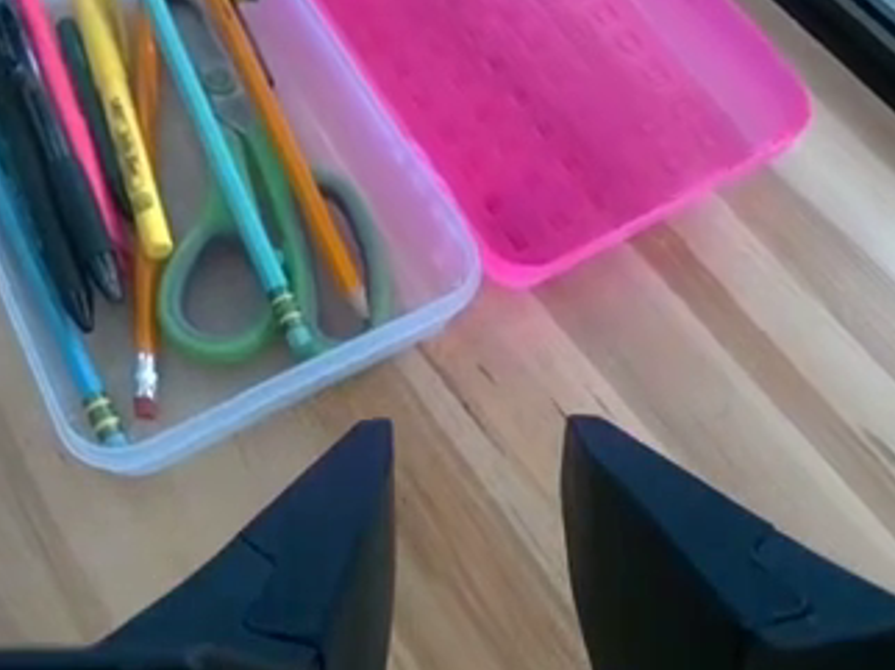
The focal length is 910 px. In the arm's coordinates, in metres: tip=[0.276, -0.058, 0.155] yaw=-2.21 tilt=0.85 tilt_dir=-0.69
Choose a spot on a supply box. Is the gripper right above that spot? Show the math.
Supply box: pixel (415, 298)
Spot straight below the gripper: (382, 641)
Gap right in the image ≈ 0.010 m
Gap up in the image ≈ 0.109 m
Image right, in the arm's axes = (cos(yaw), sin(yaw)) = (cos(-2.21), sin(-2.21)) = (-0.597, -0.803)
Image up, in the arm's axes = (-sin(yaw), cos(yaw)) = (0.803, -0.597)
Move = gap right * image right + gap up * image up = 0.010 * (-0.597, -0.803) + 0.109 * (0.803, -0.597) = (0.082, -0.073) m
Target = tip + move = (0.276, -0.058) + (0.082, -0.073) = (0.358, -0.131) m
Length of the move = sqrt(0.082^2 + (-0.073)^2) = 0.110 m
Lined up (within 0.02 m)? 0.110 >= 0.02, so no
